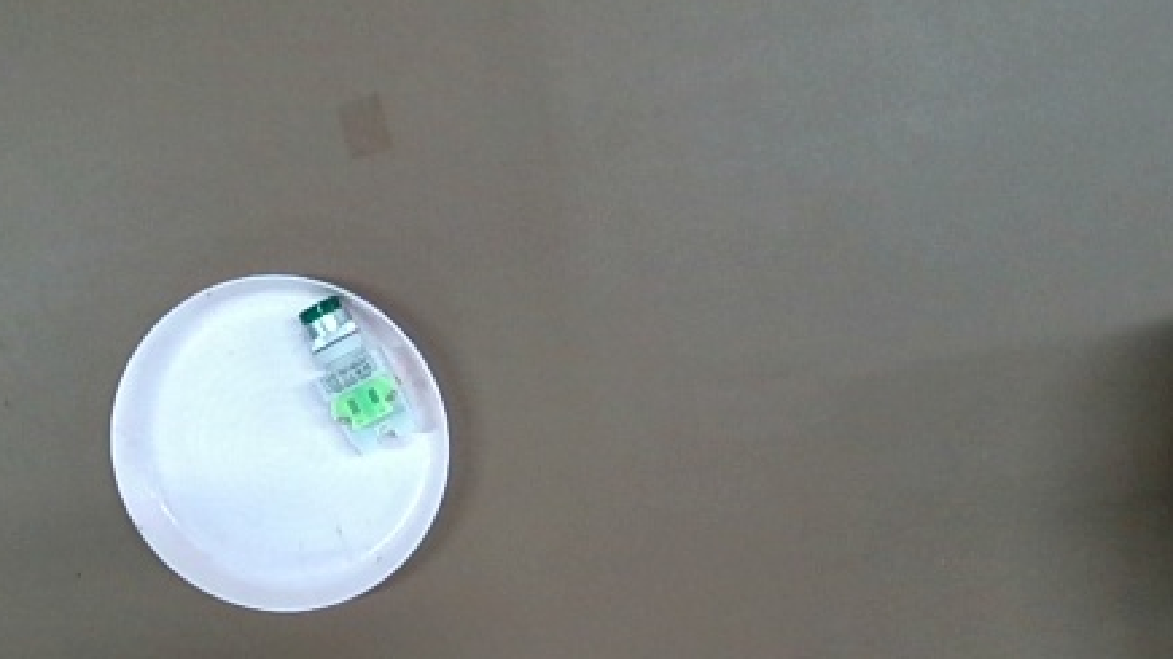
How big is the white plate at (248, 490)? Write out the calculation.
Real size ≈ 18.4 cm
Edge pixels: (111, 443), (447, 443)
Size in pixels = 447 − 111 = 336 px
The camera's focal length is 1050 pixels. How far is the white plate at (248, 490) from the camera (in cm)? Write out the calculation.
Distance from the camera = focal length × real size / size in pixels = 1050 × 18.4 / 336 = 57.5 cm
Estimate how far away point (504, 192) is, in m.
0.555
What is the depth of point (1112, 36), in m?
0.530
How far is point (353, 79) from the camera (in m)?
0.549
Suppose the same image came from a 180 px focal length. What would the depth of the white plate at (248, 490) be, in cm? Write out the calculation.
Distance from the camera = focal length × real size / size in pixels = 180 × 18.4 / 336 = 9.9 cm
